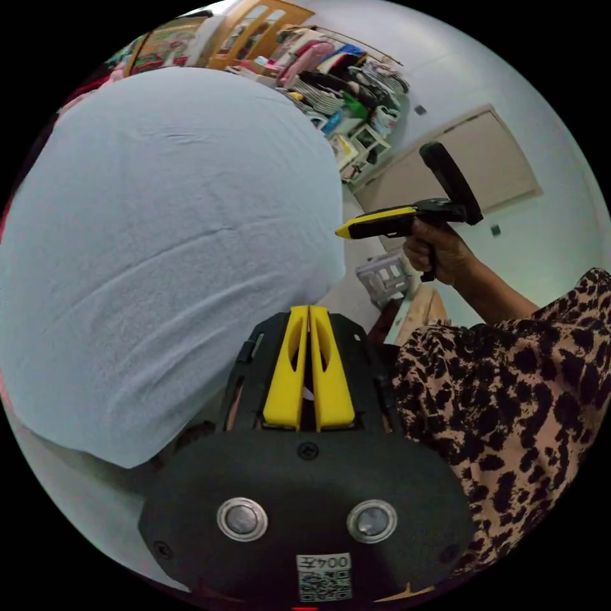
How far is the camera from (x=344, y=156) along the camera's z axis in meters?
1.365

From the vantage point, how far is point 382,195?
1886mm

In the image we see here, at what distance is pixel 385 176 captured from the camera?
1727mm

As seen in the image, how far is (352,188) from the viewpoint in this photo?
1995 mm
